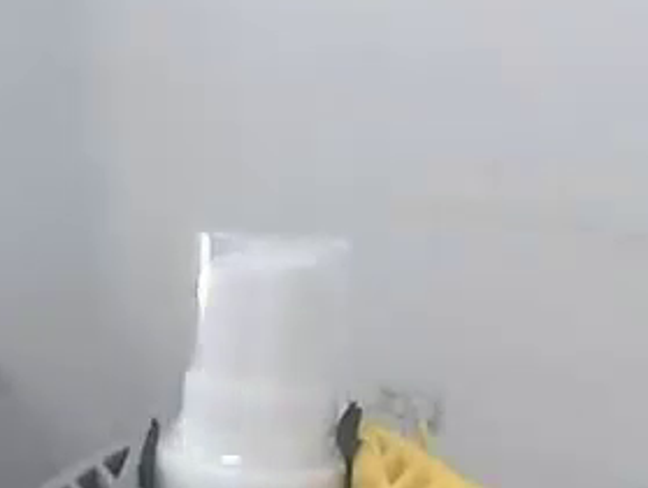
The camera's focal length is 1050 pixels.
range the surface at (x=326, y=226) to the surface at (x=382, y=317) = 127 millimeters
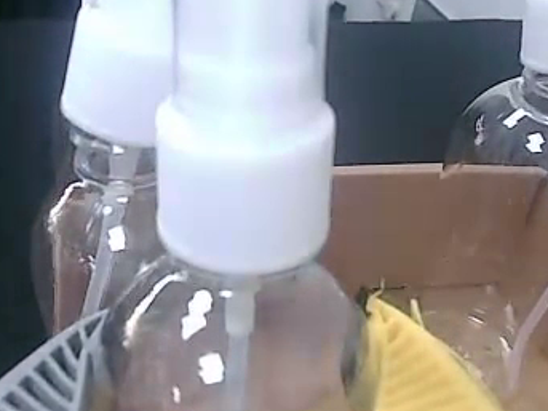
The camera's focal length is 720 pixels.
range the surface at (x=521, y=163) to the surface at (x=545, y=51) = 34 millimeters
